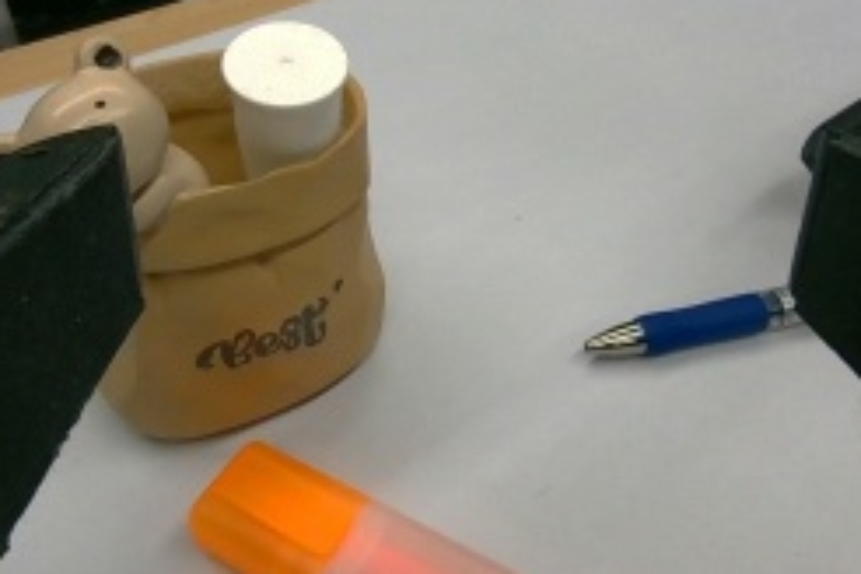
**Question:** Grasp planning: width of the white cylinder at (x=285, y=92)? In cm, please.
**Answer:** 2.5 cm

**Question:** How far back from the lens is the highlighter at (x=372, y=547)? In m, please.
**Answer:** 0.162 m

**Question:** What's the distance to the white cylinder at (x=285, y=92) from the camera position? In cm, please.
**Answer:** 15.7 cm

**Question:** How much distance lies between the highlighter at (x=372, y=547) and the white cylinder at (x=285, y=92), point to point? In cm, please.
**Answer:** 9.8 cm

